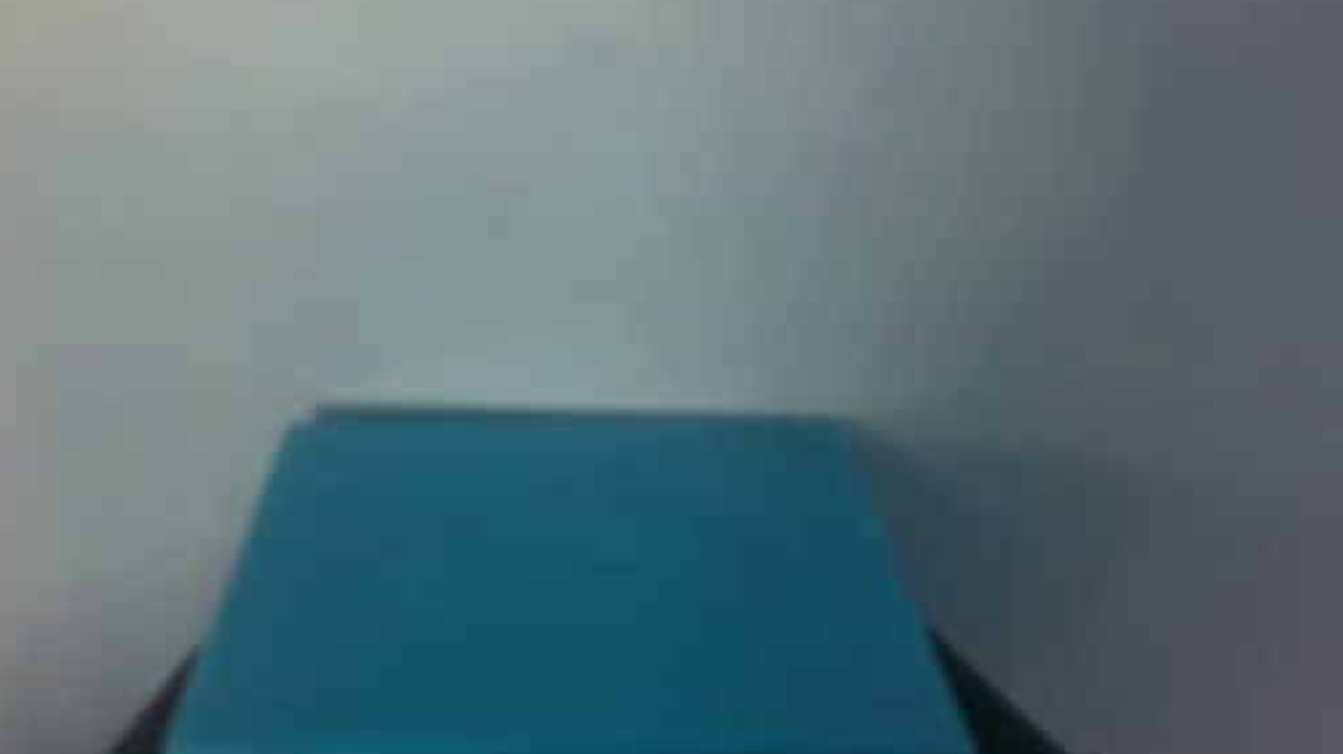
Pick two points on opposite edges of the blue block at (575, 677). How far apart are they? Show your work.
Physical span ≈ 4.8 cm
Edge pixels: (191, 677), (945, 677)
Apparent span = 945 - 191 = 754 px
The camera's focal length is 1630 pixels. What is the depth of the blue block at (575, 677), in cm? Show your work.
Distance = focal length × physical span / apparent span = 1630 × 4.8 / 754 = 10.4 cm
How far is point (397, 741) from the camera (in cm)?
9.8
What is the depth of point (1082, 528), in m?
0.132
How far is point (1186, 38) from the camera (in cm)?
11.8
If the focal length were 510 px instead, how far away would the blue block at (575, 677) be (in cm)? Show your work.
Distance = focal length × physical span / apparent span = 510 × 4.8 / 754 = 3.2 cm
